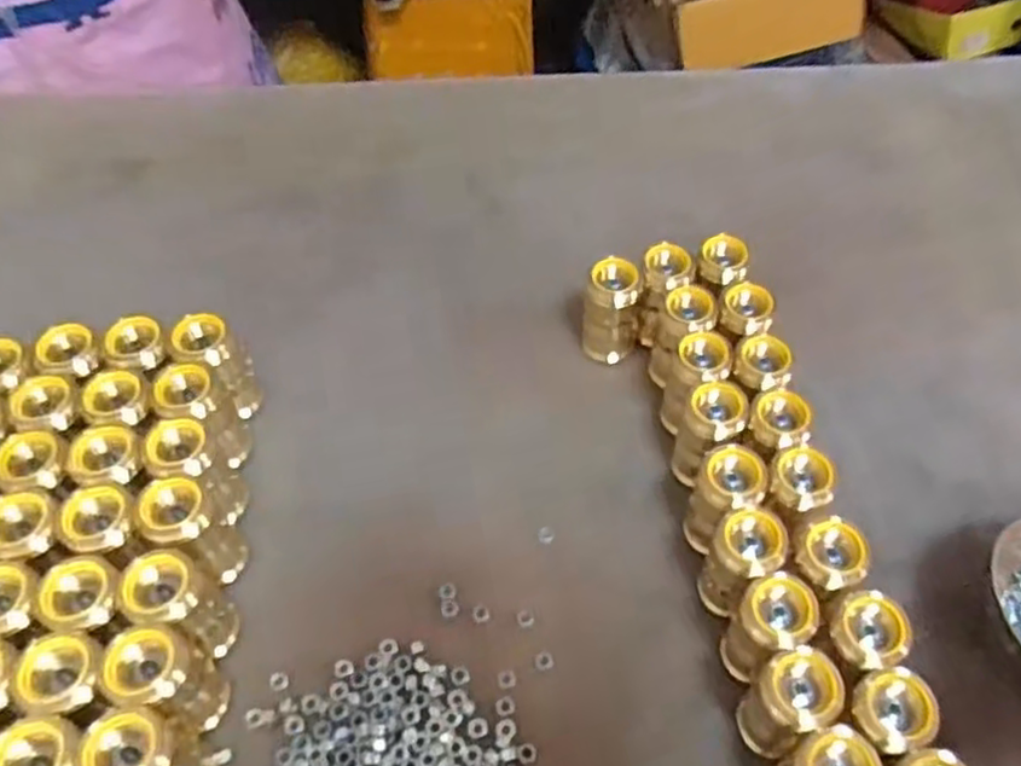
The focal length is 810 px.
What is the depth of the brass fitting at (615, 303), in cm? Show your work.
Edge pixels: (616, 255), (604, 364)
True size ≈ 6.3 cm
Size in the image = √((616 − 604)² + (364 − 255)²) = 110 px
Depth = focal length × true size ÷ size in the image = 810 × 6.3 ÷ 110 = 46.4 cm
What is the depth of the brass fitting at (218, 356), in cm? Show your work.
Edge pixels: (177, 321), (262, 399)
True size ≈ 6.2 cm
Size in the image = √((262 − 177)² + (399 − 321)²) = 115 px
Depth = focal length × true size ÷ size in the image = 810 × 6.2 ÷ 115 = 43.7 cm
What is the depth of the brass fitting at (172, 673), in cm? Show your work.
Edge pixels: (103, 653), (230, 693)
True size ≈ 5.6 cm
Size in the image = √((230 − 103)² + (693 − 653)²) = 133 px
Depth = focal length × true size ÷ size in the image = 810 × 5.6 ÷ 133 = 34.1 cm
